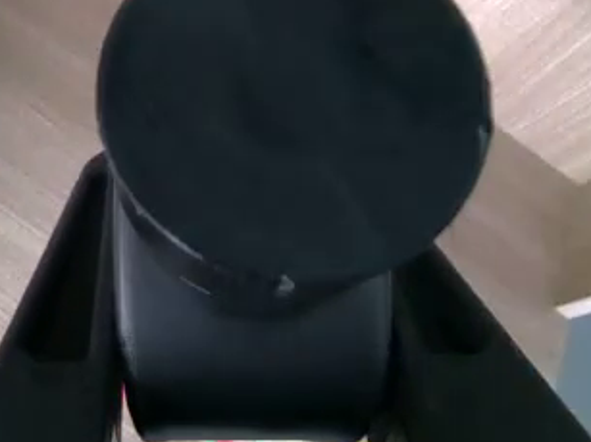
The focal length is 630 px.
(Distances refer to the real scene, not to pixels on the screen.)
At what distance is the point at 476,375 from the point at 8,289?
343mm

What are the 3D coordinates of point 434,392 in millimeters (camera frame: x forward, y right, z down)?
(84, 17, 21)

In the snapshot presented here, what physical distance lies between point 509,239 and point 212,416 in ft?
1.745

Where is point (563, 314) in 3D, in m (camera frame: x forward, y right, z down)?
(0.548, 0.206, 0.073)

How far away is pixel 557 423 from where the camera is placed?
0.083m

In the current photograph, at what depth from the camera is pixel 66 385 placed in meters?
0.077

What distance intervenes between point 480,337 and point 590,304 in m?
0.471

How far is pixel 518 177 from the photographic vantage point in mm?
605

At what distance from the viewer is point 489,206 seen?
588mm

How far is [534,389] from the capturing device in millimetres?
86

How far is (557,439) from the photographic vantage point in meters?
0.081

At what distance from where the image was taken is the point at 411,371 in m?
0.086

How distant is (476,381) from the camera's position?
0.086m

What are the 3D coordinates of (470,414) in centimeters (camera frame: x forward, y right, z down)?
(8.2, 2.1, 2.3)

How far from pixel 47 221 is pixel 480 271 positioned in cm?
35.0

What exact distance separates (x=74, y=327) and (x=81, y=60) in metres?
0.417

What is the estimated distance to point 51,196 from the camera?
1.317 ft
